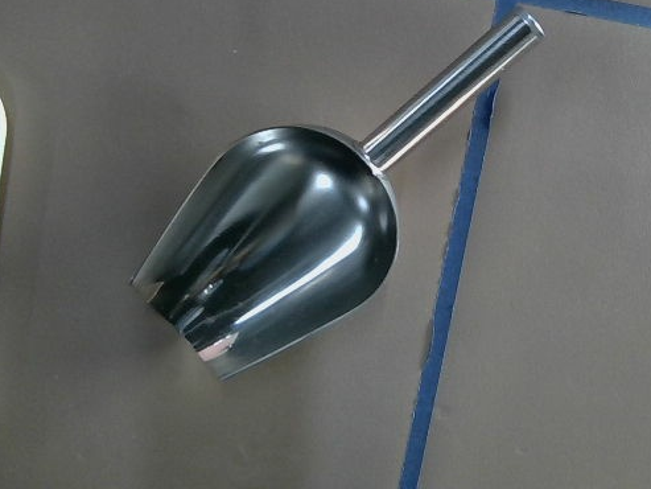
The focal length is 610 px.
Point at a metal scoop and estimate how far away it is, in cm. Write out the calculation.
Pixel: (284, 246)
Edge pixels: (182, 336), (519, 8)
Span in pixels = √((519 - 182)² + (336 - 8)²) = 470 px
Physical span ≈ 23.7 cm
Depth = focal length · physical span / span in pixels = 610 · 23.7 / 470 = 30.8 cm
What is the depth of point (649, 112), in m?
0.322
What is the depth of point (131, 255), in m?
0.329
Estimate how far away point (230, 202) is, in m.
0.295
